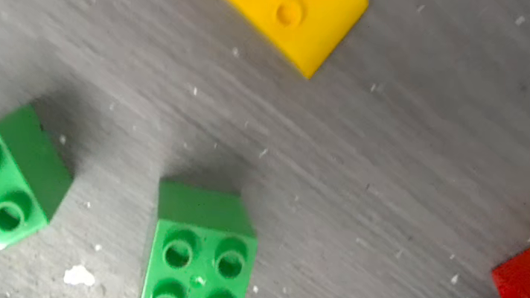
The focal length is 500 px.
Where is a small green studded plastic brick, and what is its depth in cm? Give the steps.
Location: (206, 247)
Opposite edges: (151, 251), (252, 268)
Size in pixels = √((252 − 151)² + (268 − 251)²) = 102 px
Physical size ≈ 3.0 cm
Distance = focal length × physical size ÷ size in pixels = 500 × 3.0 ÷ 102 = 14.7 cm
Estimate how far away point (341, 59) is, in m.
0.18
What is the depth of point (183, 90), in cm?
18.0
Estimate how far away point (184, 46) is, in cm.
17.8
